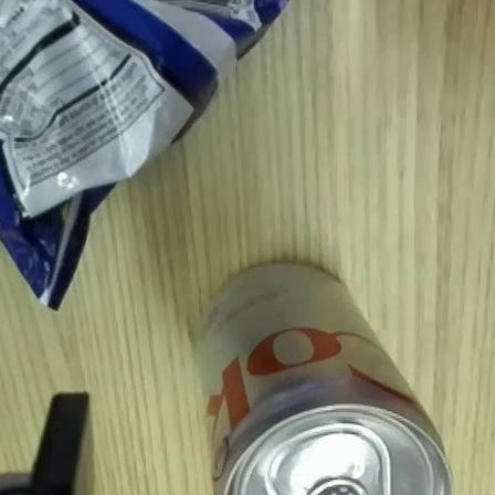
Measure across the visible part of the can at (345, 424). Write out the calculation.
Actual size ~ 5.2 cm
Edge pixels: (211, 440), (428, 415)
Size in pixels = sqrt((428 - 211)**2 + (440 - 415)**2) = 218 px
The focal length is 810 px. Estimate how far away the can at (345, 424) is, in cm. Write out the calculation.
Distance from the camera = focal length * actual size / size in pixels = 810 * 5.2 / 218 = 19.3 cm
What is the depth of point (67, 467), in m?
0.13
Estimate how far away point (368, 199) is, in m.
0.27
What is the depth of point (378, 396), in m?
0.19
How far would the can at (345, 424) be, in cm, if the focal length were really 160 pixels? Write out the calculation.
Distance from the camera = focal length * actual size / size in pixels = 160 * 5.2 / 218 = 3.8 cm
